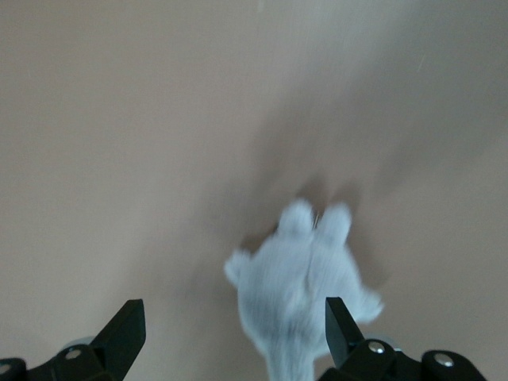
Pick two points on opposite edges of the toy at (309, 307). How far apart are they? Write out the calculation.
Real size ≈ 10.1 cm
Edge pixels: (278, 222), (326, 354)
Apparent size = √((326 - 278)² + (354 - 222)²) = 140 px
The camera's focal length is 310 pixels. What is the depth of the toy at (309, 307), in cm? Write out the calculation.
Distance from the camera = focal length × real size / apparent size = 310 × 10.1 / 140 = 22.4 cm
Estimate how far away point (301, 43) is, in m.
0.217
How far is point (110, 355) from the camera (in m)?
0.115
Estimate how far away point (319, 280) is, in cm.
21.9
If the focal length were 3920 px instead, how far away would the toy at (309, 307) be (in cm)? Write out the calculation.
Distance from the camera = focal length × real size / apparent size = 3920 × 10.1 / 140 = 282.8 cm
